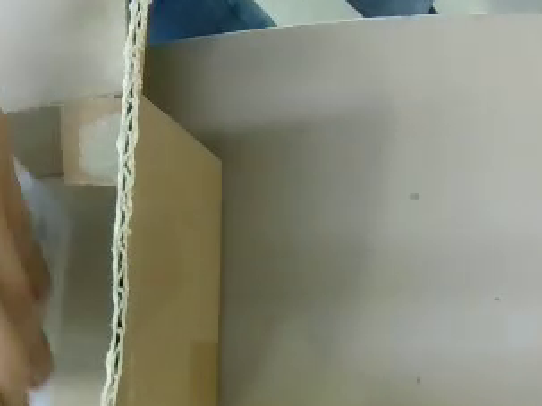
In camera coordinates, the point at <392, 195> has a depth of 12.1 inches.
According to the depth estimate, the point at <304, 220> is 12.4 inches from the camera.
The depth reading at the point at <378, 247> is 11.9 inches.
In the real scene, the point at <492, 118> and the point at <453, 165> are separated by 1.2 inches, point to point.
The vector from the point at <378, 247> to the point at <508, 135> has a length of 3.3 inches.
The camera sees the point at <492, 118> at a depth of 11.9 inches.
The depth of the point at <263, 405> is 11.8 inches.
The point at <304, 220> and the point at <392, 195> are 1.7 inches apart.
